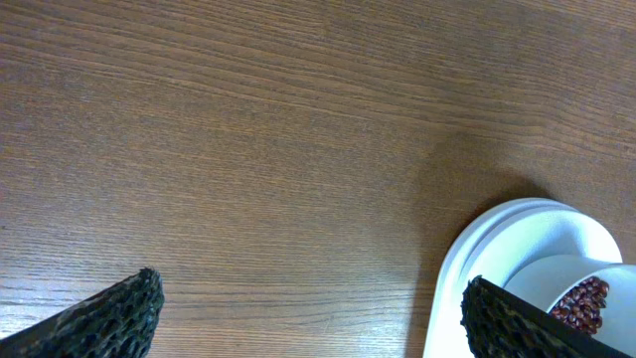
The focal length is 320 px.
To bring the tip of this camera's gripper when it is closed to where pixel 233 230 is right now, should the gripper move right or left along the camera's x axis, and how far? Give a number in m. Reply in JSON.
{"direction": "left", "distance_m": 0.063}

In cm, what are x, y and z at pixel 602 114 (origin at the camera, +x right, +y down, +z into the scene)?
(24.7, -5.6, 27.7)

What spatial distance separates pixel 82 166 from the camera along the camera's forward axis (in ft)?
0.71

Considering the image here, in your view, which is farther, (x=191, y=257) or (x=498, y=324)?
(x=191, y=257)

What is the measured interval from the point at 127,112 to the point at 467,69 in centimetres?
25.2

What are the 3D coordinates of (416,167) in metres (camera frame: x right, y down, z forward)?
(0.078, -0.010, 0.256)

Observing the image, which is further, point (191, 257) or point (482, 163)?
point (482, 163)

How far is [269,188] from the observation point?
0.788 feet

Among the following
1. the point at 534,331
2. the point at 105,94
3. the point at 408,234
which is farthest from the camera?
the point at 408,234

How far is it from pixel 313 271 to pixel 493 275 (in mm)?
134

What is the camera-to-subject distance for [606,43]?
26.8 cm

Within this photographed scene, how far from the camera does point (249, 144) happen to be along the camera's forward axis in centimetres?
23.3

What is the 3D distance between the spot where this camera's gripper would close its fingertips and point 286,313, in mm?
180

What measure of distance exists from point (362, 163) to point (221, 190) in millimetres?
107

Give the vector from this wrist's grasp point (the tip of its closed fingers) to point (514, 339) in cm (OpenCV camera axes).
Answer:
(4.7, 0.4, -2.0)

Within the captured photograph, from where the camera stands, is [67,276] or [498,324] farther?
[67,276]

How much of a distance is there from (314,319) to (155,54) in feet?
0.75

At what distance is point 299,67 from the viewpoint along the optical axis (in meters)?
0.23

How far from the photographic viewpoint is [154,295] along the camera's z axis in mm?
91

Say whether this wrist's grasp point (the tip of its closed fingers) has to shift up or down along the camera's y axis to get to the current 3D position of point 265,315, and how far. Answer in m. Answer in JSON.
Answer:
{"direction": "down", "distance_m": 0.074}

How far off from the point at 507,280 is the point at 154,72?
0.29 metres

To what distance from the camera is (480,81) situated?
0.834 feet

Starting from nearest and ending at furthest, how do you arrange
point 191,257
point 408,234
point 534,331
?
point 534,331 < point 191,257 < point 408,234

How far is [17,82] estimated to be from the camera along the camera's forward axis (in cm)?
20.4

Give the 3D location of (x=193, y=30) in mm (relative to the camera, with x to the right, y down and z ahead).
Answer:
(-85, -101, 216)

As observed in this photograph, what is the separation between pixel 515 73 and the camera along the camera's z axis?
258 millimetres

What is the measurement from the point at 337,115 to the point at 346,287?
0.451 feet
